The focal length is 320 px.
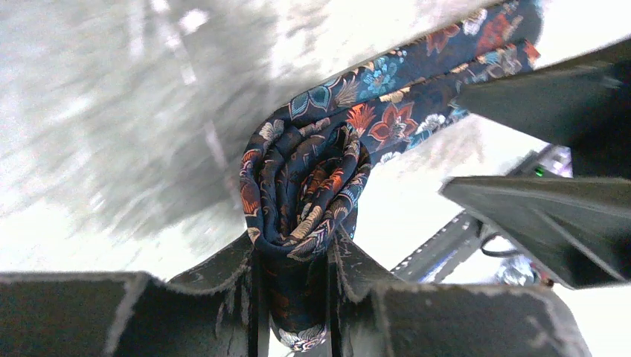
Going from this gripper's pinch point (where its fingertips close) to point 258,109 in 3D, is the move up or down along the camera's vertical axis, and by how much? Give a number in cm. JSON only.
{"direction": "up", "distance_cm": 4.9}

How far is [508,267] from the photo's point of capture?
0.639 meters

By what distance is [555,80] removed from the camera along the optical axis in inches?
6.44

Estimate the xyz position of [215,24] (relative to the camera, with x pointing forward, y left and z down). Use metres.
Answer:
(0.116, 0.036, -0.057)

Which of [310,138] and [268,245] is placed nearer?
[268,245]

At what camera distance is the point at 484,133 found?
0.301 meters

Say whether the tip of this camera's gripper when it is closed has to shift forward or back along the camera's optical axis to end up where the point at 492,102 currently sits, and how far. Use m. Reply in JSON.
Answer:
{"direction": "forward", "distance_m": 0.036}

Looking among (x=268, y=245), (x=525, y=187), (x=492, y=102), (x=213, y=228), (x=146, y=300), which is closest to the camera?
(x=146, y=300)

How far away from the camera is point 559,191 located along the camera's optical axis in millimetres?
130

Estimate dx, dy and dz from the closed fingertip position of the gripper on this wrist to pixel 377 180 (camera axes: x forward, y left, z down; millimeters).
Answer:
(78, -51, -18)

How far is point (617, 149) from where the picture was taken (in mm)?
169

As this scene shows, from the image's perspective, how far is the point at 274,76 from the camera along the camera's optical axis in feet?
0.459

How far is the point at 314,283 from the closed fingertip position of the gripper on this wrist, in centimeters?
4.8

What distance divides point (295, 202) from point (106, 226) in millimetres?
75

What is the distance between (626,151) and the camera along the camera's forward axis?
0.165 m

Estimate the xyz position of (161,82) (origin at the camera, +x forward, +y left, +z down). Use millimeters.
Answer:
(113, 55, -35)

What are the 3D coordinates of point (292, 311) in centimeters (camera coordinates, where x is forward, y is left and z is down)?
(10.7, 0.8, 4.4)

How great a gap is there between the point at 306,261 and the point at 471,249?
1.338ft

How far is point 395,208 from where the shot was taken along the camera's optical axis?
0.263 metres

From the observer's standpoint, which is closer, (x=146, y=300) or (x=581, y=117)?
(x=146, y=300)

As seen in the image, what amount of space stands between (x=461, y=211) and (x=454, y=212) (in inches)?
0.83

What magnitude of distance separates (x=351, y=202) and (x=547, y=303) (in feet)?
0.302

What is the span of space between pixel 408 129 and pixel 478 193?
0.223 feet

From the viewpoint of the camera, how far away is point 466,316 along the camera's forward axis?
3.1 cm

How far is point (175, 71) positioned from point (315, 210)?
71 mm

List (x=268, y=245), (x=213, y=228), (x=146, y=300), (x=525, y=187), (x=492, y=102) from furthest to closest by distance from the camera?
1. (x=492, y=102)
2. (x=213, y=228)
3. (x=525, y=187)
4. (x=268, y=245)
5. (x=146, y=300)

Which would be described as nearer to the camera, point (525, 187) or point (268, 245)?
point (268, 245)
